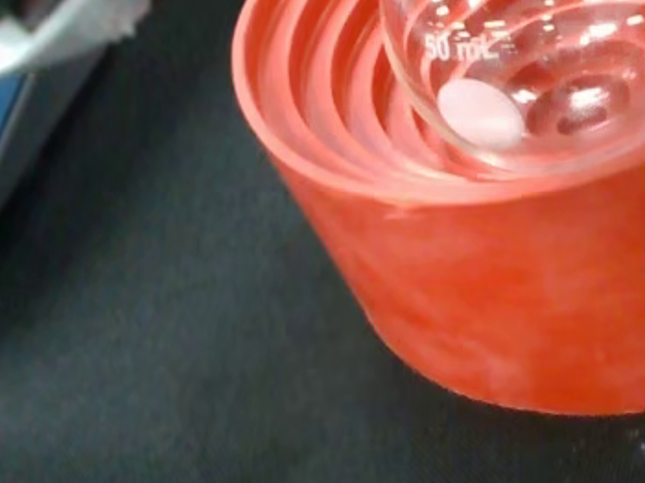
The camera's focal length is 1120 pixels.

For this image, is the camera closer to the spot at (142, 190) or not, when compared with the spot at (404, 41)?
No
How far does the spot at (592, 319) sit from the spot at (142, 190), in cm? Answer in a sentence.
The spot at (142, 190) and the spot at (592, 319) sit about 12.0 cm from each other.
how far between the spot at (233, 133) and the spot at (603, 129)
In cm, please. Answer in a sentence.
Measured in 3D, the distance from the spot at (233, 133) to the spot at (603, 129) is 10.3 cm.
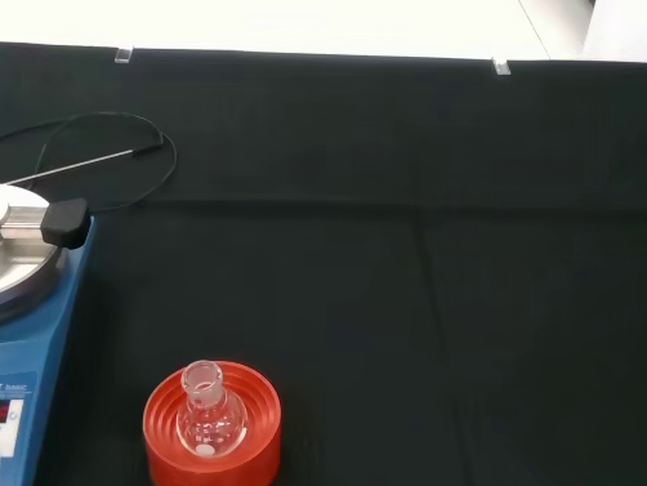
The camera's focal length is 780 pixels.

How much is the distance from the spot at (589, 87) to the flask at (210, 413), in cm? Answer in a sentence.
The 3D distance between the spot at (589, 87) and the flask at (210, 413) comes to 71.7 cm.
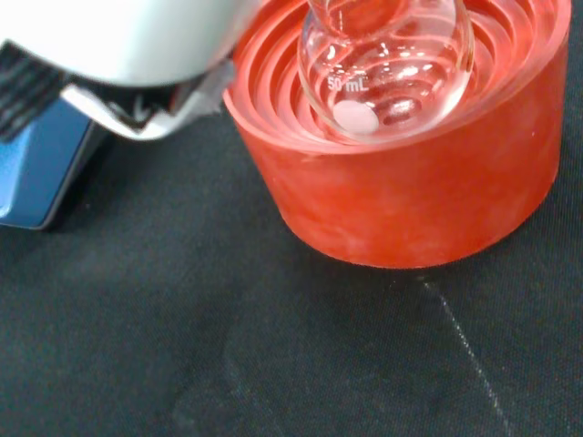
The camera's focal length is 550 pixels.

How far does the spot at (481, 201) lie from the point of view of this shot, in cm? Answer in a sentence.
The distance between the camera and the spot at (481, 201) comes out to 14.3 cm.
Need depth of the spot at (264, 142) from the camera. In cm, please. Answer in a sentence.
By my estimate, the spot at (264, 142) is 13.9 cm from the camera.
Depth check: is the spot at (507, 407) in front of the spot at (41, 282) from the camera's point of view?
Yes
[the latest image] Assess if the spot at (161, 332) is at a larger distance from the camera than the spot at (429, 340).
Yes
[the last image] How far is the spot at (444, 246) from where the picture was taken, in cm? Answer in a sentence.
The spot at (444, 246) sits 15.1 cm from the camera.
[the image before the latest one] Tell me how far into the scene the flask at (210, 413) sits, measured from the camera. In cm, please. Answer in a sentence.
The flask at (210, 413) is at a depth of 52.8 cm.
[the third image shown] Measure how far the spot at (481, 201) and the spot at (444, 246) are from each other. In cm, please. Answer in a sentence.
As the crow flies, the spot at (481, 201) to the spot at (444, 246) is 1.6 cm.
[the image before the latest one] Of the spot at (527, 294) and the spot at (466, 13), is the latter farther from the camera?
Yes
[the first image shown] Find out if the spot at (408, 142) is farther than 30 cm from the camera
No
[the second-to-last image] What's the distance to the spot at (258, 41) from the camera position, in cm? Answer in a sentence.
The distance between the lens and the spot at (258, 41) is 253.7 cm.
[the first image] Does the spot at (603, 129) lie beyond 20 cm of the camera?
No
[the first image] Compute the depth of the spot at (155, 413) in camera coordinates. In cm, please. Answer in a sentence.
The distance between the lens and the spot at (155, 413) is 19.5 cm.
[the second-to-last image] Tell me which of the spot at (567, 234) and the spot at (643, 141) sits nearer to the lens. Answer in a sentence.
Looking at the spot at (567, 234) and the spot at (643, 141), the camera sits closer to the spot at (567, 234).
